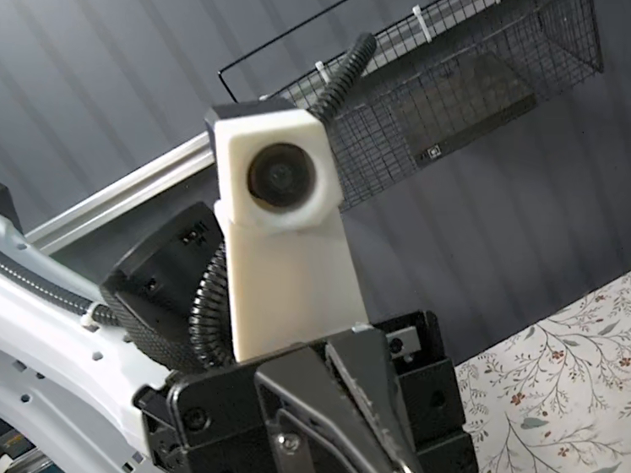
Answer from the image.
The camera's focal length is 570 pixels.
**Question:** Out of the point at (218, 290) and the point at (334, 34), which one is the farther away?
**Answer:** the point at (334, 34)

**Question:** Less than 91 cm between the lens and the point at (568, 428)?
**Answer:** yes

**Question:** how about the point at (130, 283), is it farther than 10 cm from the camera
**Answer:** yes

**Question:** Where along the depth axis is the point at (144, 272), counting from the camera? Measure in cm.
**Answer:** about 27.5 cm

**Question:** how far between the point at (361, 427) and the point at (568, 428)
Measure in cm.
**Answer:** about 46.0 cm

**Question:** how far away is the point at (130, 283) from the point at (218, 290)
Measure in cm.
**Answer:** about 4.1 cm

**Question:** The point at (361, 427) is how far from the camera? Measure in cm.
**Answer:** about 15.0 cm

